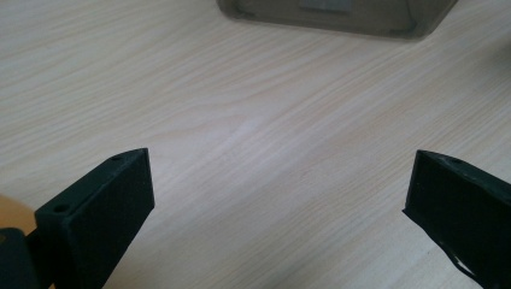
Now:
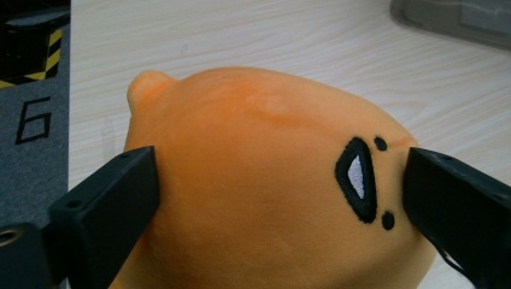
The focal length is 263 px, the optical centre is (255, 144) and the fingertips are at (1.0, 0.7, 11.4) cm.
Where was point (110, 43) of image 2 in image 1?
out of view
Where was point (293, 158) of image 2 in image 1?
out of view
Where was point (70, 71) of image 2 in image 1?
out of view
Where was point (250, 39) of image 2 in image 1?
[36, 68]
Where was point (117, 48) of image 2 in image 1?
out of view
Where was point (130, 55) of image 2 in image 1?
out of view
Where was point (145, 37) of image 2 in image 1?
out of view
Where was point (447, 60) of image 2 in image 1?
[280, 54]
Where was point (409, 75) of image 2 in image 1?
[231, 81]
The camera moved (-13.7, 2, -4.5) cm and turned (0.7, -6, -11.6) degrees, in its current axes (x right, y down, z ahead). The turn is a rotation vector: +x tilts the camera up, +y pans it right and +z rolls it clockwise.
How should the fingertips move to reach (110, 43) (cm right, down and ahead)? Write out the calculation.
Match in image 1: out of view, so can't triangulate
Depth ≈ 27.6 cm
Right of the camera ≈ -15.4 cm
Down from the camera ≈ -10.7 cm
Offset = (right, down, depth) - fingertips = (-15.4, -10.7, 27.6) - (1.0, 0.7, 11.4) = (-16.4, -11.4, 16.2) cm
If I closed now, would that point be between the fingertips? no
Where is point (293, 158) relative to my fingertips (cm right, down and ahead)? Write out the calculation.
Match in image 1: out of view, so can't triangulate
Depth ≈ 9.0 cm
Right of the camera = (x - centre x) × depth / focal length = (293 - 255) × 9.0 / 263 = 1.3 cm
Down from the camera = (y - centre y) × depth / focal length = (158 - 144) × 9.0 / 263 = 0.5 cm
Offset = (right, down, depth) - fingertips = (1.3, 0.5, 9.0) - (1.0, 0.7, 11.4) = (0.3, -0.2, -2.4) cm
If I closed now, would that point be between the fingertips? yes
